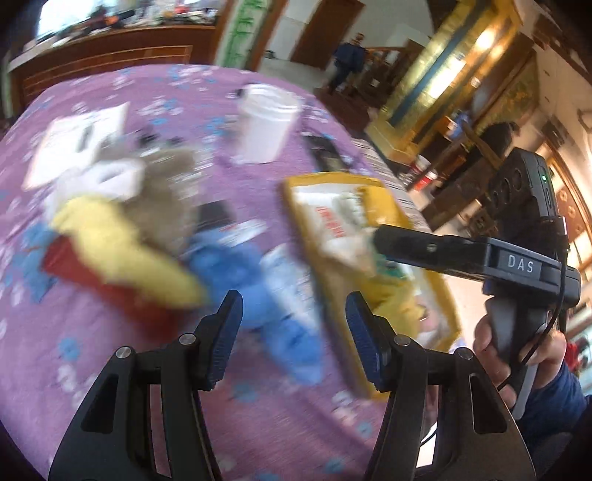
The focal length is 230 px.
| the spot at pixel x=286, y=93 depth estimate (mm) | 297 |
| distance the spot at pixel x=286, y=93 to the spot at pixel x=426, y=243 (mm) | 303 |
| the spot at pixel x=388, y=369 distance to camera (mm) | 65 |
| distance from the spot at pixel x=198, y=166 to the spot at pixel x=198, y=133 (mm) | 224 |
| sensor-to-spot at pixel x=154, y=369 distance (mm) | 63 |
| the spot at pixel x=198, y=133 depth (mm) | 329 |
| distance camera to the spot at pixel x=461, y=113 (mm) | 1760 |
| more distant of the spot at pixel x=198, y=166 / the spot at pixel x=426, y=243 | spot at pixel x=198, y=166 |
